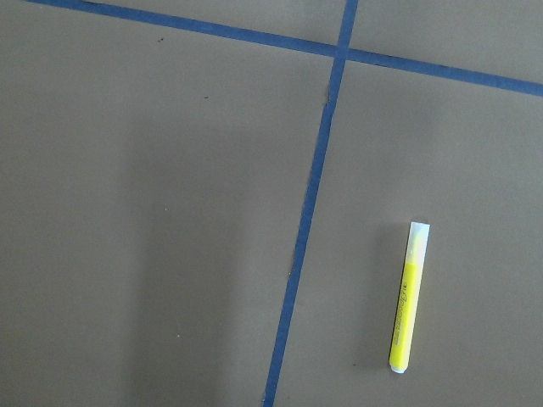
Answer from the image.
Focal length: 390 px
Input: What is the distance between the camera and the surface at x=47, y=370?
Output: 37 cm.
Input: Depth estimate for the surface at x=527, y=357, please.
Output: 35 cm.
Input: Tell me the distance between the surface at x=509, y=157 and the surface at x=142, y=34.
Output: 34 cm.
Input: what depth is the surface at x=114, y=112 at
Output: 35 cm.
